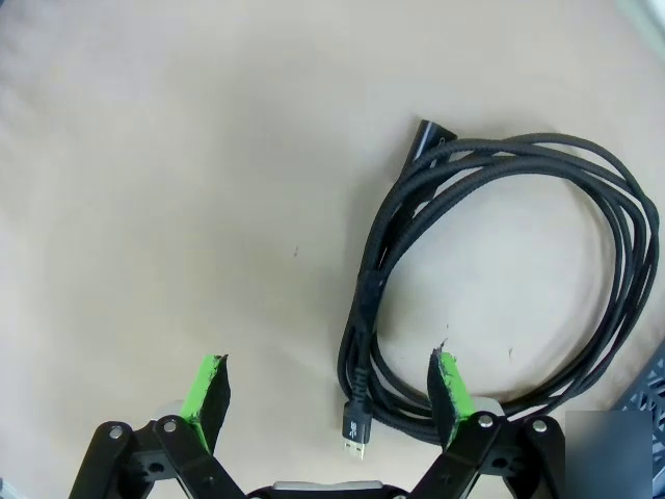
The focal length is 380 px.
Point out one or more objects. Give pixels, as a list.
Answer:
- cable [376,255]

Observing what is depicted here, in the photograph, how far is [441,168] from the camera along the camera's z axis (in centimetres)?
13.6

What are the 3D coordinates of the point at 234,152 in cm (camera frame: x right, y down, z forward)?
(-4.2, -4.6, 15.3)

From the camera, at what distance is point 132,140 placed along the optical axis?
0.148 m

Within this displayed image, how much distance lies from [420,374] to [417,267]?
0.059 m

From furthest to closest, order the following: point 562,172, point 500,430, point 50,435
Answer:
point 50,435 → point 562,172 → point 500,430

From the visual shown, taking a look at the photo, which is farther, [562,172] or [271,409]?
[271,409]

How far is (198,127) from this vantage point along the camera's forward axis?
149 millimetres

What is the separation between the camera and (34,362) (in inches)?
7.02

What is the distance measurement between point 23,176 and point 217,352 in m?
0.144

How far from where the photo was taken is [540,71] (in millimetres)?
146

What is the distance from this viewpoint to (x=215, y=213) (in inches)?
6.29

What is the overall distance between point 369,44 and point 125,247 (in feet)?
0.478

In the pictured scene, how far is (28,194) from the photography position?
0.495ft

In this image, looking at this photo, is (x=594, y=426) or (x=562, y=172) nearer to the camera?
(x=562, y=172)

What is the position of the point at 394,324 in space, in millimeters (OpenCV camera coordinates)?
(30, 32, 178)

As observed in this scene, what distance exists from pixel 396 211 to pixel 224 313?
3.64 inches

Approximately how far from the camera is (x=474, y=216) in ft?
0.540
